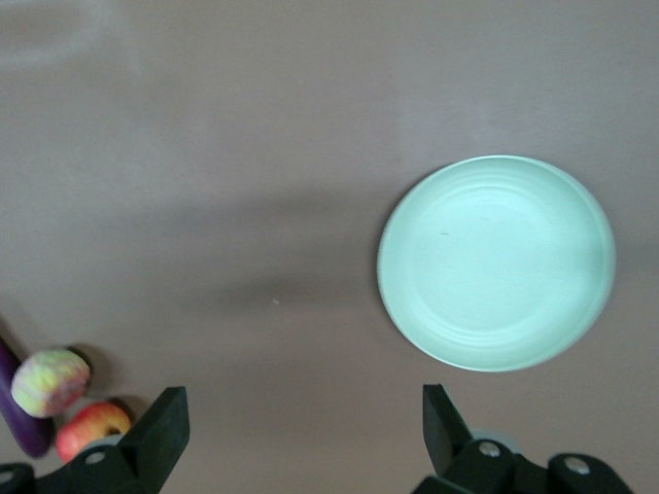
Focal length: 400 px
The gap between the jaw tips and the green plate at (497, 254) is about 32.1 cm.
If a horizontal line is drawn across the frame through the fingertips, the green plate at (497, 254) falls above it.
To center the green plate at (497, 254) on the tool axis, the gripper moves 18.8 cm right and 2.3 cm up.
